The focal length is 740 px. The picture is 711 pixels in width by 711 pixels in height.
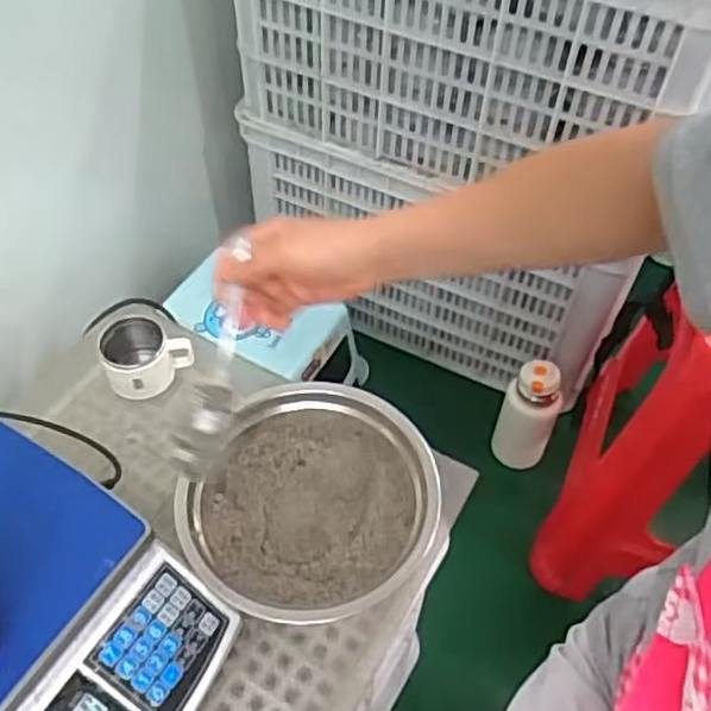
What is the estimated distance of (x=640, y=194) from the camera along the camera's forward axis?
494 millimetres

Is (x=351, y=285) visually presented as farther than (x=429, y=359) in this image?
No

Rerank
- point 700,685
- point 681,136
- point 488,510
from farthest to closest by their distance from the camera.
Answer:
point 488,510
point 681,136
point 700,685

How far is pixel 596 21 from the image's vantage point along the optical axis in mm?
759

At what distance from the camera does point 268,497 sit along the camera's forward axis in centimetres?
67.0

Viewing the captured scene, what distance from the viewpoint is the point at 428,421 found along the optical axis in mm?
1171

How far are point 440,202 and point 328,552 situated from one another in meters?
0.31

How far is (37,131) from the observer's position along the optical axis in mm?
1112

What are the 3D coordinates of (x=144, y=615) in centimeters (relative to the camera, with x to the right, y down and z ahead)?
(-15.8, 19.5, 55.5)

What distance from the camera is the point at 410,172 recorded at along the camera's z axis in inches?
39.04

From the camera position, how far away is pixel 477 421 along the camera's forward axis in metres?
1.17

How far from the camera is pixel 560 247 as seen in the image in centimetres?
53.1

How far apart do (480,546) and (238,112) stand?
733mm

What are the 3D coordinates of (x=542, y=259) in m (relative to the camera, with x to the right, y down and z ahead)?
(0.137, -0.070, 0.541)

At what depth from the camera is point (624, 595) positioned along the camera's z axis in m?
0.51

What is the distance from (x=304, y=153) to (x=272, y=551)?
604 millimetres

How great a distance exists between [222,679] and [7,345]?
812 mm

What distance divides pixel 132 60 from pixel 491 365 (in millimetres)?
713

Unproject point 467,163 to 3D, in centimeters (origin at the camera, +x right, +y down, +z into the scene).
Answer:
(14.6, -24.9, 96.1)

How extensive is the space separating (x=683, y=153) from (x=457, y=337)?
81.9 centimetres

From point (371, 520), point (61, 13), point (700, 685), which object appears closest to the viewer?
point (700, 685)

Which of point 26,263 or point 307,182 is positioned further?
point 26,263

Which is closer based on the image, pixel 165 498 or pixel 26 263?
pixel 165 498
